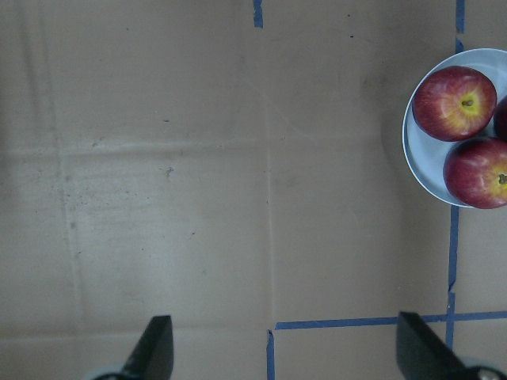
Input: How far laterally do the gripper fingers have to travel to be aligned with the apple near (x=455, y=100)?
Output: 7.4 inches to the right, approximately.
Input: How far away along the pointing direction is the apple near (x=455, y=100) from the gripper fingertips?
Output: 8.8 inches ahead.
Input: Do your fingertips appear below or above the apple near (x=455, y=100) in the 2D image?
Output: In the 2D image, the fingertips are below the apple near (x=455, y=100).
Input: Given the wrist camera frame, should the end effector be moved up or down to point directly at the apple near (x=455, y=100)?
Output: Looks like up.
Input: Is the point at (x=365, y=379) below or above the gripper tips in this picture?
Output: In the picture, the point at (x=365, y=379) is below the gripper tips.
